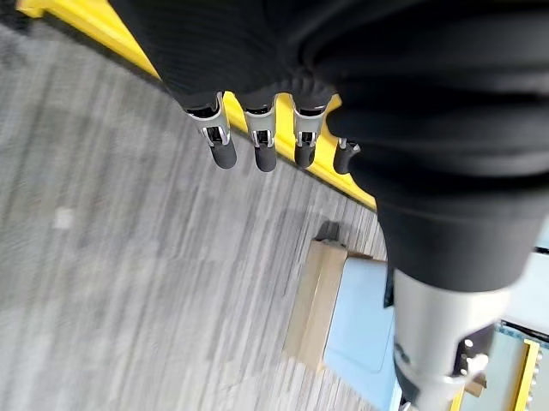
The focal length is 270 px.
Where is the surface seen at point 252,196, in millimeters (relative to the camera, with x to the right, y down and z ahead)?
(-73, -64, 700)

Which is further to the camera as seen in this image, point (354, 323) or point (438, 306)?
point (354, 323)

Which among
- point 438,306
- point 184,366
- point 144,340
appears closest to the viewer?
point 438,306

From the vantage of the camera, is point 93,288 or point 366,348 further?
point 366,348

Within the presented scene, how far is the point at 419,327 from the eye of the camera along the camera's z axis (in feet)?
0.27

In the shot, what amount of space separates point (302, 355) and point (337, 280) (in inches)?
11.43

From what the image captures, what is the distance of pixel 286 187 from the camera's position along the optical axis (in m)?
0.78

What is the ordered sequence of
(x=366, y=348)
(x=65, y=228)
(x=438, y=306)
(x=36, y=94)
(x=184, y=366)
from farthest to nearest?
(x=366, y=348)
(x=184, y=366)
(x=65, y=228)
(x=36, y=94)
(x=438, y=306)

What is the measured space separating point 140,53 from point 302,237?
2.177ft

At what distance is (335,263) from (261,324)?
1.001ft

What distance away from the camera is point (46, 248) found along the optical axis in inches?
17.05

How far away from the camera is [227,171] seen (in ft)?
2.06

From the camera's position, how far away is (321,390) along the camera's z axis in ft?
4.01

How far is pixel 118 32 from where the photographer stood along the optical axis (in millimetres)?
291

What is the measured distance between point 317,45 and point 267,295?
81.9 cm

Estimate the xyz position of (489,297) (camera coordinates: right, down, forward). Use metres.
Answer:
(0.054, 0.020, 0.070)

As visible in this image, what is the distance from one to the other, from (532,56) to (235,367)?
3.007 feet

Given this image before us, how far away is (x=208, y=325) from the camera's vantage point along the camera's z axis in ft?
2.29

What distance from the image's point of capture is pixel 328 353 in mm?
868

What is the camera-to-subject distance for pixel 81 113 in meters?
0.42

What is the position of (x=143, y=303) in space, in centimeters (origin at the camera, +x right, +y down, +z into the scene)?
(-28.6, 17.3, 56.4)

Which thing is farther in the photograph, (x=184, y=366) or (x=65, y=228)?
(x=184, y=366)

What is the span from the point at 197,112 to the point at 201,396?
0.84m
